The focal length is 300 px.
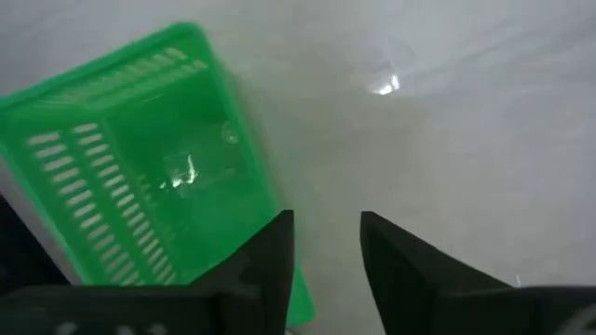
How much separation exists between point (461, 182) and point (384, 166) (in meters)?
0.051

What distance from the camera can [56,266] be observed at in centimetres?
24.4

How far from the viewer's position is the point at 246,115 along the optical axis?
0.191 m

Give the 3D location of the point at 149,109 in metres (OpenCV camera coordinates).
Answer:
(-0.097, -0.039, 0.193)

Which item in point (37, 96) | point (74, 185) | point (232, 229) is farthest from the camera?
point (232, 229)

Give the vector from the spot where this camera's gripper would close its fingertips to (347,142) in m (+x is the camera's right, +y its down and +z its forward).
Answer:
(0.020, -0.036, 0.082)

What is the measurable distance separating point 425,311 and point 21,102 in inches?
7.56

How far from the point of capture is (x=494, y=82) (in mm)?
173

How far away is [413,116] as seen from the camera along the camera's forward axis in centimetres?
18.3

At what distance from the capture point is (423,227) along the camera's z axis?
208 mm

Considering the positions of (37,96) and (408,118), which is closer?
(37,96)

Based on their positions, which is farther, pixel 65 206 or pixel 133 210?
pixel 133 210

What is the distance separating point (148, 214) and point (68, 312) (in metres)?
0.202

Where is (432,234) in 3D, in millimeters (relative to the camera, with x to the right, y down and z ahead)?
(92, 45, 210)

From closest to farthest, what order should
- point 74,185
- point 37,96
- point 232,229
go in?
1. point 37,96
2. point 74,185
3. point 232,229

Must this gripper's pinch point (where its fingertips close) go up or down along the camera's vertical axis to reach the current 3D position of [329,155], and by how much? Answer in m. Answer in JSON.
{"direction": "up", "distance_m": 0.028}

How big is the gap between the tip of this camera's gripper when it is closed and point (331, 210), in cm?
10.1

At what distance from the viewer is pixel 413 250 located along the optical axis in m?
0.073

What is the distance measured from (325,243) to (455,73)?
0.138 meters

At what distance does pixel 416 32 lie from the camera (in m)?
0.168

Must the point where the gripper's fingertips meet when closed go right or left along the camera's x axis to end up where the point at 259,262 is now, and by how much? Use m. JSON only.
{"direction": "left", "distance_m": 0.019}

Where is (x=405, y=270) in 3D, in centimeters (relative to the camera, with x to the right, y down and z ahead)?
(2.4, 2.3, 7.0)

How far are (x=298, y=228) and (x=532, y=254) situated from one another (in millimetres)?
165

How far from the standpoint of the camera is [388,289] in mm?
80

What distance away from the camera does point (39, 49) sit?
18.7cm

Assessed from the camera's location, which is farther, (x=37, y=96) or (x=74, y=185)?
(x=74, y=185)

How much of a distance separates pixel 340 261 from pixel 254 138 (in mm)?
110
